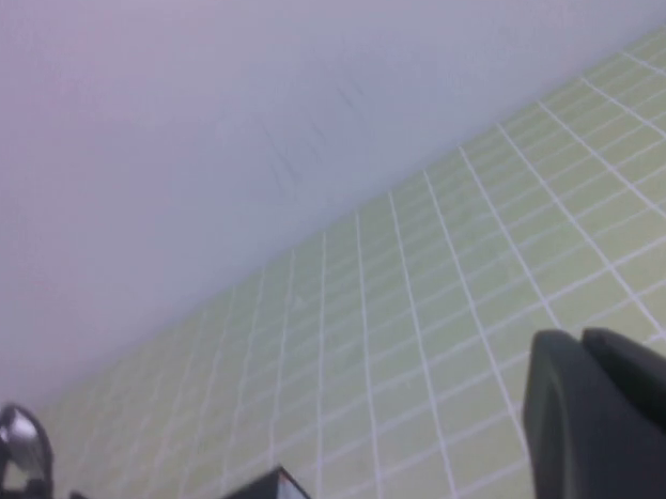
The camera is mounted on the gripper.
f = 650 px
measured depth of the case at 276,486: 43 cm
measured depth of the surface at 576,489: 8 cm
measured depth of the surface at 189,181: 83 cm
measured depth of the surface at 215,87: 77 cm
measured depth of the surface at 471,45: 76 cm
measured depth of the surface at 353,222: 83 cm
